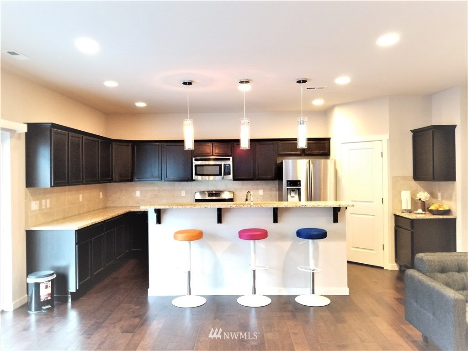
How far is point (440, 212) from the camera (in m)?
5.069
